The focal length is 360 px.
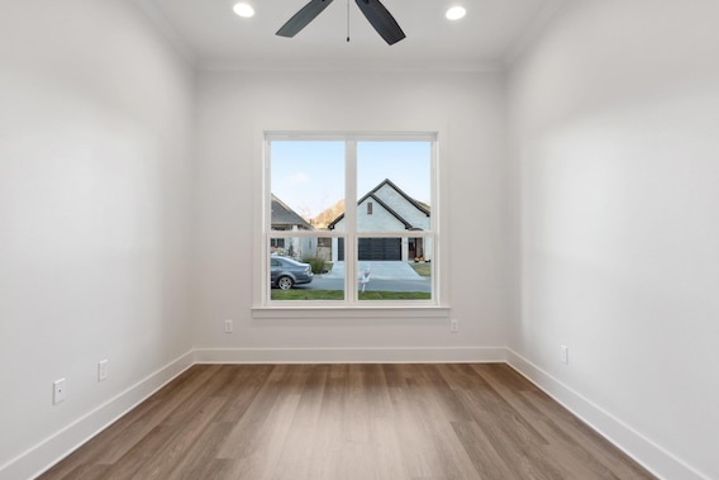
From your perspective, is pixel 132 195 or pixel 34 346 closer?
pixel 34 346

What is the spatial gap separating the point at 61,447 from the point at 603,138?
3510 millimetres

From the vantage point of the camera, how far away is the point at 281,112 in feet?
11.8

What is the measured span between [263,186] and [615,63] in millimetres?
2913

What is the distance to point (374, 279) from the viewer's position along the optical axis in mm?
3718

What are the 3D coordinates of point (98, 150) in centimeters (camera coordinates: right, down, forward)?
(-158, -54, 225)

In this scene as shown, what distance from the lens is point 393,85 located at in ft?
11.8

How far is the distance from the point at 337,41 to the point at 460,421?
315 centimetres

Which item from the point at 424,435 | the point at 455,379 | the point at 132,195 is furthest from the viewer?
the point at 455,379

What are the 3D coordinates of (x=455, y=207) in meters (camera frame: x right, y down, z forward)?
(0.94, -0.32, 3.57)

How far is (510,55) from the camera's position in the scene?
3.42 m

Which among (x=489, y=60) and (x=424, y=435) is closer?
(x=424, y=435)

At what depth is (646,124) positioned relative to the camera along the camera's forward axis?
6.14 feet

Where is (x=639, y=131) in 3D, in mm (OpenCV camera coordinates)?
(1479, -572, 1911)

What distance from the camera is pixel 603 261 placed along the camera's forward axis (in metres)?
2.19

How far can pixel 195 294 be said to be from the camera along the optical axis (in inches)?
138

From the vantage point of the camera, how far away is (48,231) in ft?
6.14

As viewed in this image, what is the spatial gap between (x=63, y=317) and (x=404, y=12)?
119 inches

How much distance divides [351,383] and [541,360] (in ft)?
5.06

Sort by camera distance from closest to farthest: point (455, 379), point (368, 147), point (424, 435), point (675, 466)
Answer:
point (675, 466) → point (424, 435) → point (455, 379) → point (368, 147)

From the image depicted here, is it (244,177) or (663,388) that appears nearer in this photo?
(663,388)

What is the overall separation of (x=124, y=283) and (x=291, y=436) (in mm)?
1510

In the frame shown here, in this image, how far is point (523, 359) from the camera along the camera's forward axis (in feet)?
10.4
